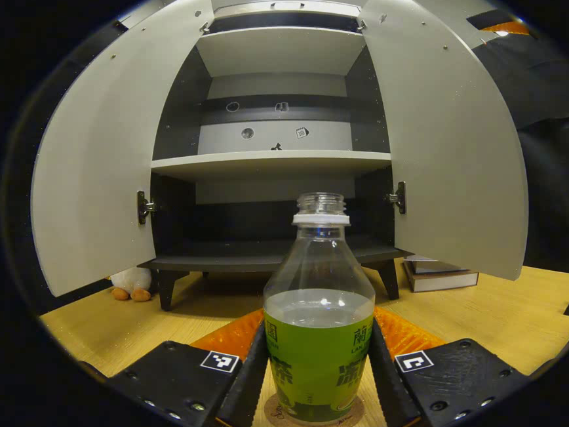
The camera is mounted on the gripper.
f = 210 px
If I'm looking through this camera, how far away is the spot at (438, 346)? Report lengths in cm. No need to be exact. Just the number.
6
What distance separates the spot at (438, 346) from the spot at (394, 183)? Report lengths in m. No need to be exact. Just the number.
0.34
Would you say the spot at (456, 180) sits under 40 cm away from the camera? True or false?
true
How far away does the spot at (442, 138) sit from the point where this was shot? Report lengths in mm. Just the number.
201
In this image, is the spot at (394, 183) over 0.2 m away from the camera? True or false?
true
